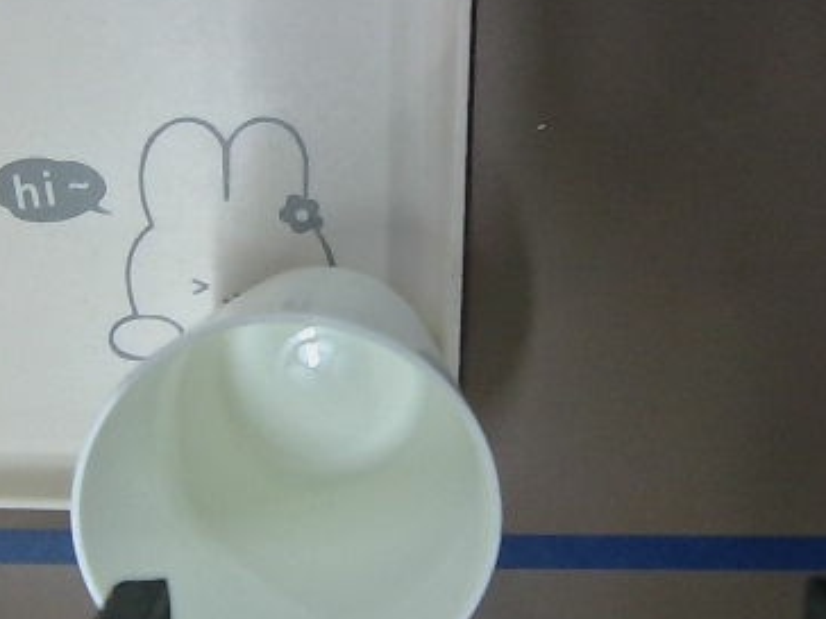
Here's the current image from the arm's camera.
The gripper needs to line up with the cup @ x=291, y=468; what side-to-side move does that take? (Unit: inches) I'd say 1.8 in to the left.
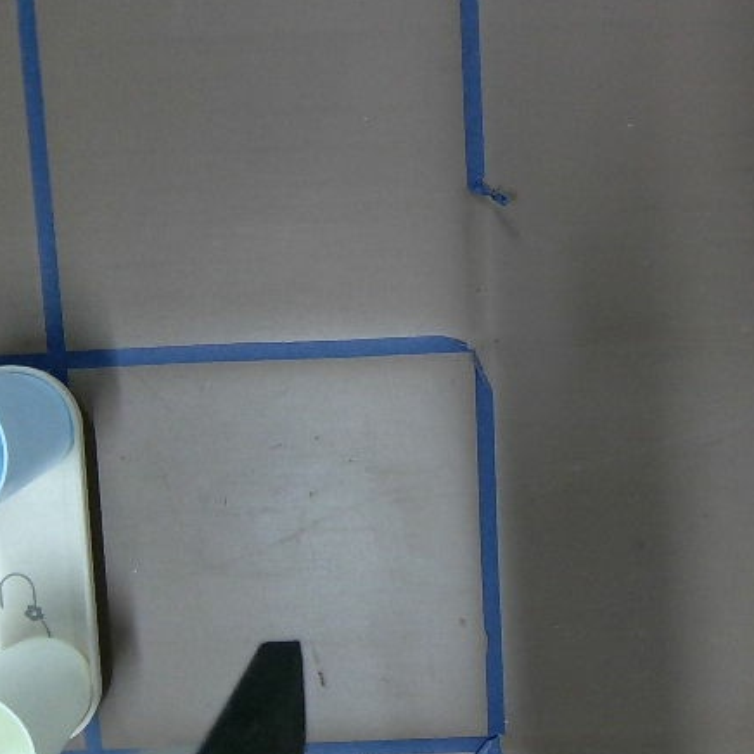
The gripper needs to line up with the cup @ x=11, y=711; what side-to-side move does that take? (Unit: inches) I'd say 9.8 in to the left.
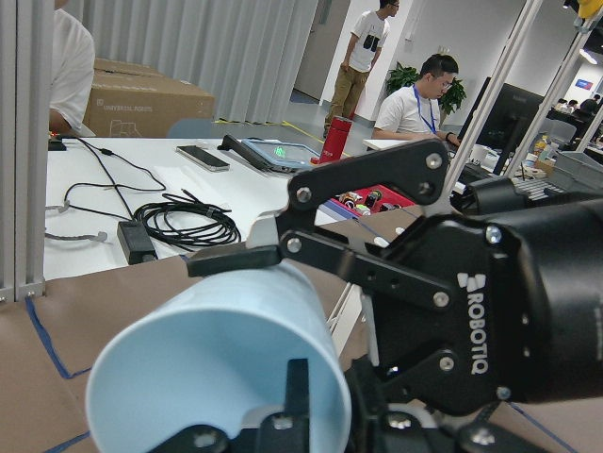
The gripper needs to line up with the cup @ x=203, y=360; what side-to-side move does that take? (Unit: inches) I'd say 2.1 in to the left.
